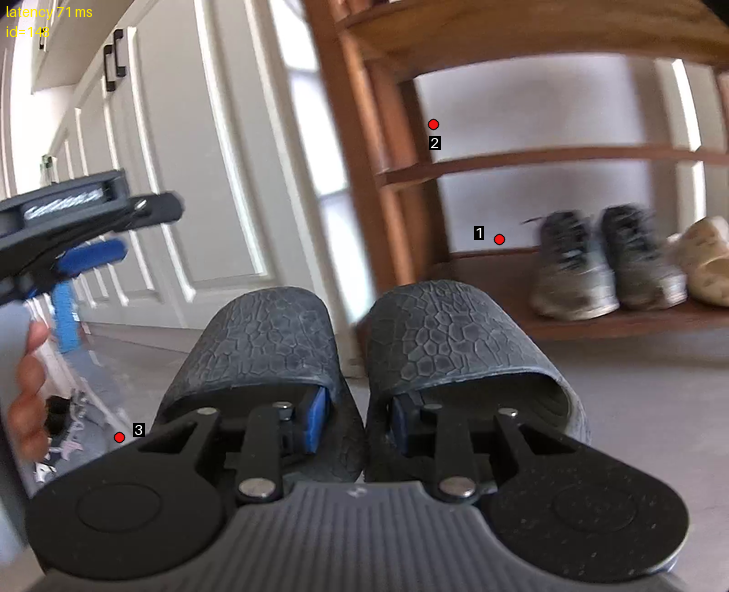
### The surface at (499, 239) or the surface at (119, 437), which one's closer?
the surface at (119, 437)

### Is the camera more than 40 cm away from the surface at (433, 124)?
yes

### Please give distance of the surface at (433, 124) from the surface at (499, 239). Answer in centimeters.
roughly 27.2 cm

